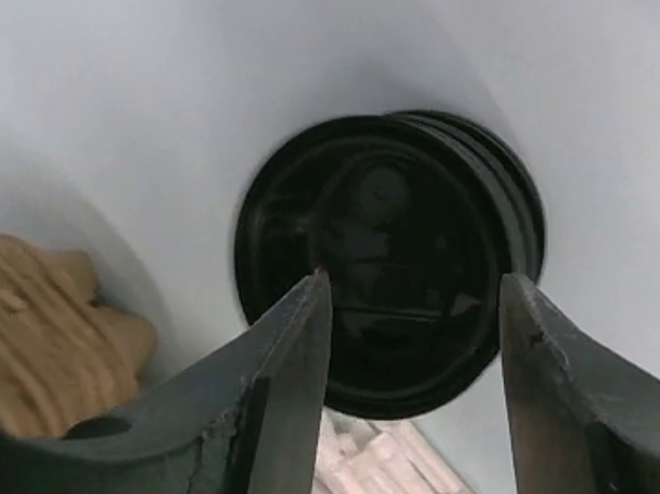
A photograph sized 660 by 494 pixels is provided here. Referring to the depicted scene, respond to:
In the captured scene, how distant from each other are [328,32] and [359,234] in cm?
9.1

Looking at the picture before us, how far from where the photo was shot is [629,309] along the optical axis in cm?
25.1

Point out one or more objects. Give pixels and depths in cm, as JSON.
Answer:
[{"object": "black lids", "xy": [381, 245], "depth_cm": 21.7}]

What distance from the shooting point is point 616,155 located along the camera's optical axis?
236 millimetres

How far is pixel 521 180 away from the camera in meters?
0.240

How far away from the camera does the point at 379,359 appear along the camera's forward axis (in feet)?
0.713

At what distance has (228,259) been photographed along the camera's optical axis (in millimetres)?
320

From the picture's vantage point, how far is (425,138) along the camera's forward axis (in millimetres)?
200

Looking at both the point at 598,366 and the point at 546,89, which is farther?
the point at 546,89

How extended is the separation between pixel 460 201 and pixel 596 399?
0.127 meters

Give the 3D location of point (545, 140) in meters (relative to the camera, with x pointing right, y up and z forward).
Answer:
(0.076, 0.038, 0.245)

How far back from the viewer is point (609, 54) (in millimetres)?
227

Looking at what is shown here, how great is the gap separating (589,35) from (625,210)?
0.202 feet

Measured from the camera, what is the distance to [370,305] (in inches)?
8.59

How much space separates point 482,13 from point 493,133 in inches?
1.66

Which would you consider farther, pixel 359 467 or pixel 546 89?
pixel 359 467

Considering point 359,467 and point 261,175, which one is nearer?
point 261,175

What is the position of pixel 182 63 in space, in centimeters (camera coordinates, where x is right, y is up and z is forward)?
(-5.9, 7.5, 29.8)
